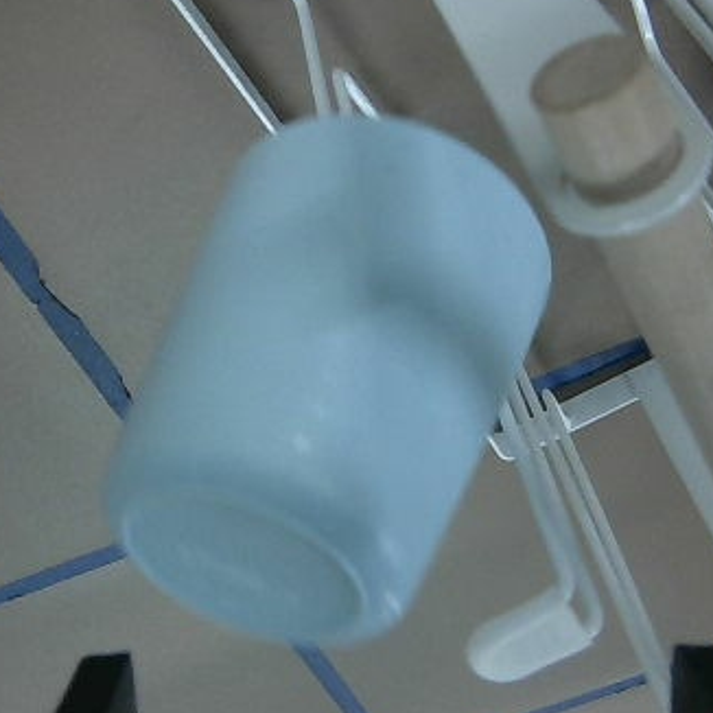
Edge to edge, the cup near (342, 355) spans 4.8 cm.
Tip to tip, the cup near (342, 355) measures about 7.7 cm.
